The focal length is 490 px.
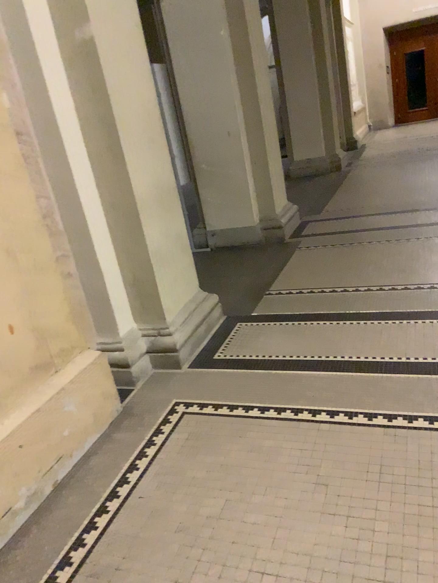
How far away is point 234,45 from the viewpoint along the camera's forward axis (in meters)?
4.59

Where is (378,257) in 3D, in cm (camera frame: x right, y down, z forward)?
(134, -23, 404)

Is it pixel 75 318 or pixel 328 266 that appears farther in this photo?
pixel 328 266

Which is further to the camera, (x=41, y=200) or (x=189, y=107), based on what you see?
(x=189, y=107)

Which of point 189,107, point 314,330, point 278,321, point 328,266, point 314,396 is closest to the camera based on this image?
point 314,396

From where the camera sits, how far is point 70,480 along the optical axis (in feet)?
6.84

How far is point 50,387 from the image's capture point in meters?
2.09

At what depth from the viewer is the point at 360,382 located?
236cm

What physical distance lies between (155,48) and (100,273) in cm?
141

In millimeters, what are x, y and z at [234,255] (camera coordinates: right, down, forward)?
(175, -309, 4977)

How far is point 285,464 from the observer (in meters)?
1.93

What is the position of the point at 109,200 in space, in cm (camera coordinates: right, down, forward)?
(-60, -47, 268)

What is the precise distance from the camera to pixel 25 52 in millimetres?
2379

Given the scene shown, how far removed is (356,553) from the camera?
4.93 ft

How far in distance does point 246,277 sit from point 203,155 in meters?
1.54

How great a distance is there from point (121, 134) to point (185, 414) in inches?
58.3

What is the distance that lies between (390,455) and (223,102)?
3812mm

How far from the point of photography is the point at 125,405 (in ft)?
8.43

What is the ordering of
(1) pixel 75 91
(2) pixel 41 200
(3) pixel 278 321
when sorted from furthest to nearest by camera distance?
(3) pixel 278 321, (1) pixel 75 91, (2) pixel 41 200

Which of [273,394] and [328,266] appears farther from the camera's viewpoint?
[328,266]

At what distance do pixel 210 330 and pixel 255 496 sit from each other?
150cm

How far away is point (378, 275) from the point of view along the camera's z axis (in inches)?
143

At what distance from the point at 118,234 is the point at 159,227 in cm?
26
